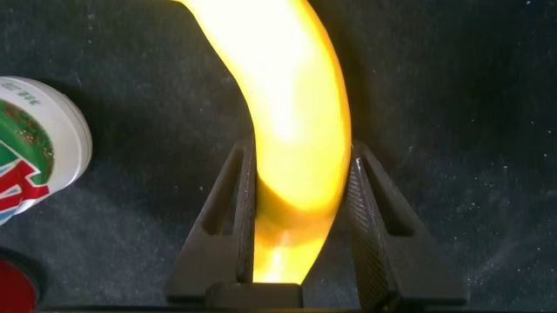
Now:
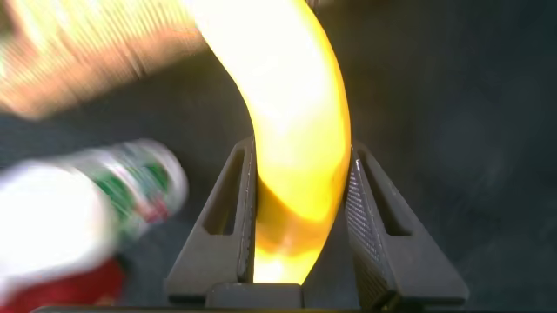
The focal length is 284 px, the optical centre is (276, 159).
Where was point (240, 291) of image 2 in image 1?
on the gripper
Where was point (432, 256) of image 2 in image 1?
on the gripper
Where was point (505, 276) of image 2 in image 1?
out of view
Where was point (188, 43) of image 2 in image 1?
out of view
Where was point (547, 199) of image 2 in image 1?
out of view
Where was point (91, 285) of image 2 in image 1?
out of view
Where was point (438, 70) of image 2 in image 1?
out of view
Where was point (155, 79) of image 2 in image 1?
out of view
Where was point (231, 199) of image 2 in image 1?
on the gripper
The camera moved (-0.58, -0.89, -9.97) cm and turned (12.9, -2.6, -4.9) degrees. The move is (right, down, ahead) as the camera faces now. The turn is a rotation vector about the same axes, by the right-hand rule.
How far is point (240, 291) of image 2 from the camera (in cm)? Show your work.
In image 1: it moves with the camera, so can't triangulate
Depth: about 6.2 cm
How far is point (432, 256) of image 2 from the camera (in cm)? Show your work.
In image 1: it moves with the camera, so can't triangulate
Depth: about 7.4 cm
